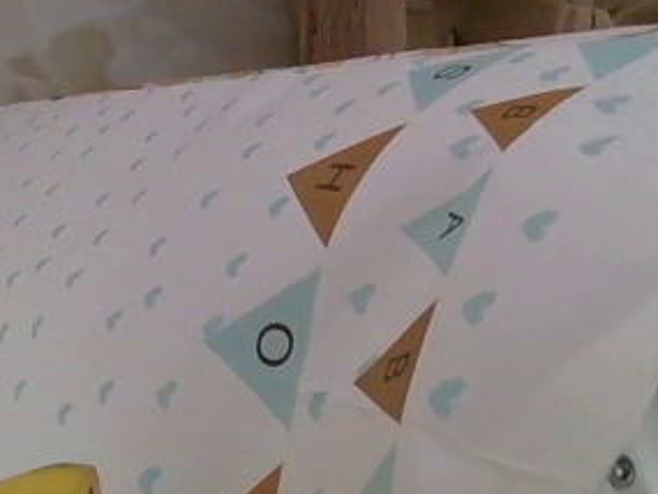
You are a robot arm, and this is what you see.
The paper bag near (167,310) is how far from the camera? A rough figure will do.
13 centimetres
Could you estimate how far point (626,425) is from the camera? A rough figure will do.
6 centimetres
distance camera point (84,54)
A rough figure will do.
31 centimetres
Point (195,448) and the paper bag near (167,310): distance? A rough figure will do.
3 centimetres
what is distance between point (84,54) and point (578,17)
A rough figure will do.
18 centimetres
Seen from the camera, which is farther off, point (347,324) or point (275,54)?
point (275,54)
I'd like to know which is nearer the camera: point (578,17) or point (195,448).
point (195,448)
